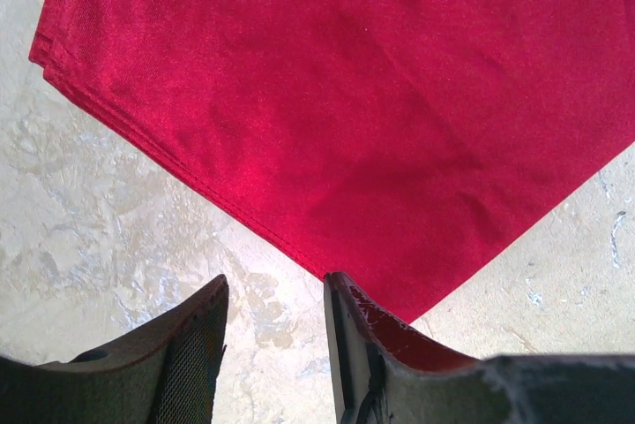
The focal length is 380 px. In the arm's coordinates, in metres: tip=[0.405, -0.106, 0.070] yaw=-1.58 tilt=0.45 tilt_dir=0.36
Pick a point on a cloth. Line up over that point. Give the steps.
Cloth: pixel (388, 127)
Where the gripper would land: (305, 221)
Gap right in the image: about 0.038 m
Gap up in the image: about 0.050 m
Image right, in the arm's axes = (cos(yaw), sin(yaw)) = (cos(-1.58), sin(-1.58)) = (-0.009, -1.000)
Image up, in the arm's axes = (-sin(yaw), cos(yaw)) = (1.000, -0.009)
Move = gap right * image right + gap up * image up = 0.038 * (-0.009, -1.000) + 0.050 * (1.000, -0.009) = (0.050, -0.038) m
Target = tip + move = (0.405, -0.106) + (0.050, -0.038) = (0.455, -0.144) m
Length of the move = sqrt(0.050^2 + (-0.038)^2) = 0.063 m
Lined up before moving (within 0.02 m)? 0.063 >= 0.02, so no
